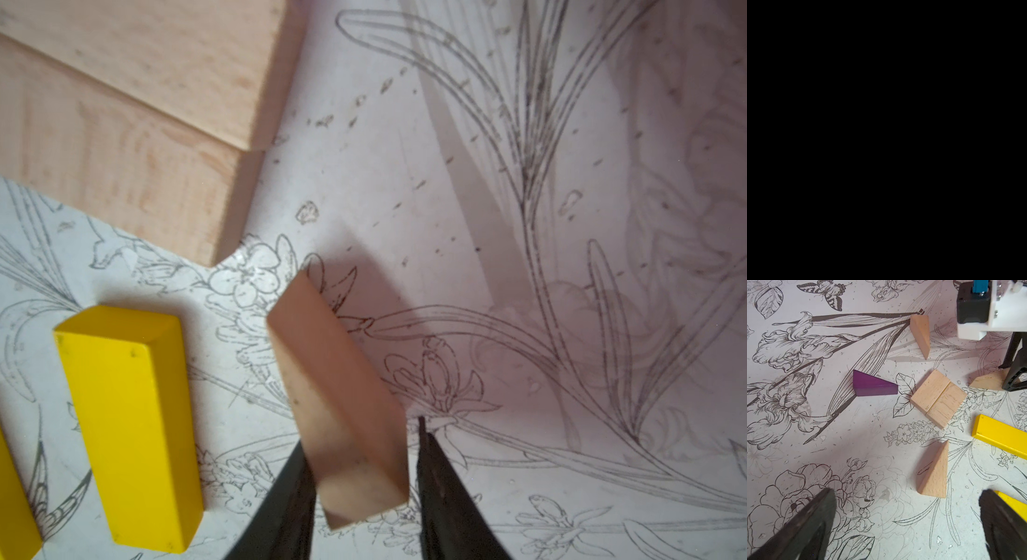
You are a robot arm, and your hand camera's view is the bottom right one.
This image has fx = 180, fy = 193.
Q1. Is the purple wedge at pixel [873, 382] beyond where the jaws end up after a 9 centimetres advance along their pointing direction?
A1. yes

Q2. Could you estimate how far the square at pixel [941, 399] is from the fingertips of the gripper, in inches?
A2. 6.5 inches in a straight line.

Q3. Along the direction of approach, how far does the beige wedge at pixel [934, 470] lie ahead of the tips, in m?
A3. Roughly 0.081 metres.

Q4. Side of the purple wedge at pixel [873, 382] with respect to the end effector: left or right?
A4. I'm going with left.

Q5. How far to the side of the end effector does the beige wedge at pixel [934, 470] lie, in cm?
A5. Something like 2.8 centimetres to the right.

